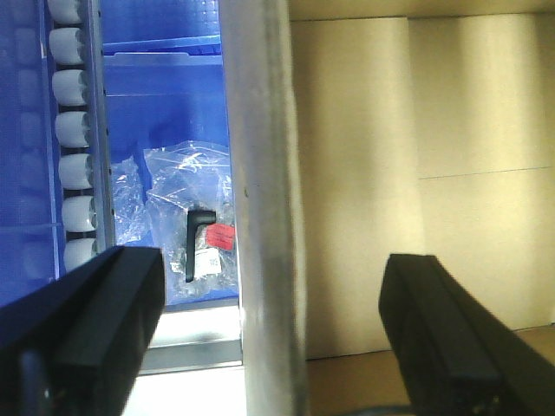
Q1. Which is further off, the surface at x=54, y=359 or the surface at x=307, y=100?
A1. The surface at x=307, y=100.

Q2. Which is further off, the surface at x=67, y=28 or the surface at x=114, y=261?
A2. The surface at x=67, y=28.

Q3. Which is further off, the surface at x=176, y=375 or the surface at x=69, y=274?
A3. The surface at x=176, y=375.

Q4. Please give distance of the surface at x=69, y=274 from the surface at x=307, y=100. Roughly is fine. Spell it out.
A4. Twenty-seven centimetres.

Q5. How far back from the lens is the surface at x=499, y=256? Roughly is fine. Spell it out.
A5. Thirty-five centimetres.

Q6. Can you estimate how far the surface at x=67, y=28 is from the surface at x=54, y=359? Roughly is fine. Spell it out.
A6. Thirty-five centimetres.

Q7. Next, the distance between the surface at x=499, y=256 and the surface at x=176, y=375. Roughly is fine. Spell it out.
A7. Twenty-eight centimetres.

